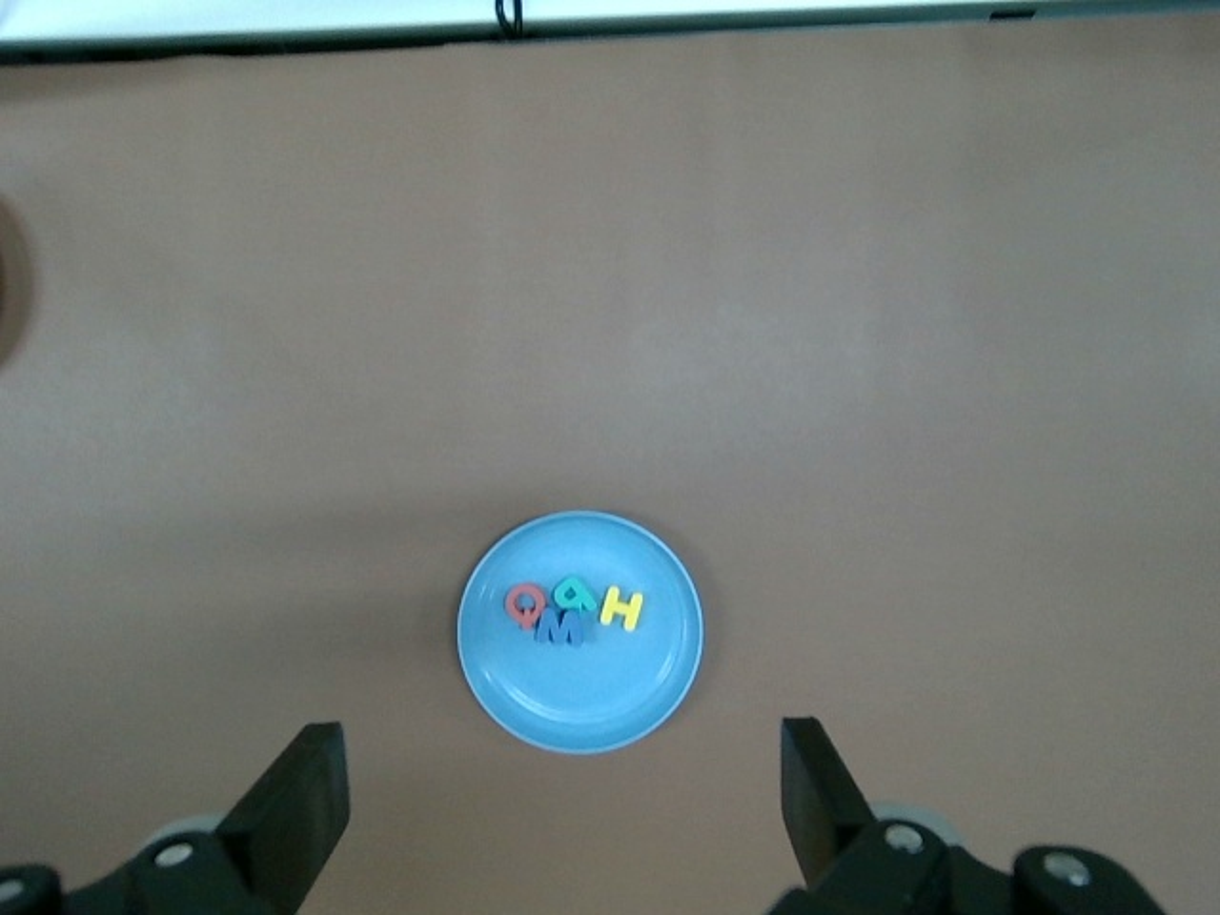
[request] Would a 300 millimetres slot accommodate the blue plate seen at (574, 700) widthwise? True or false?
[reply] True.
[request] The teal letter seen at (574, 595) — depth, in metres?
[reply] 0.603 metres.
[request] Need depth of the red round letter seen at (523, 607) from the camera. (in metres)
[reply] 0.605 metres.
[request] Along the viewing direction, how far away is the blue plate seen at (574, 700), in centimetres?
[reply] 61.3 centimetres.
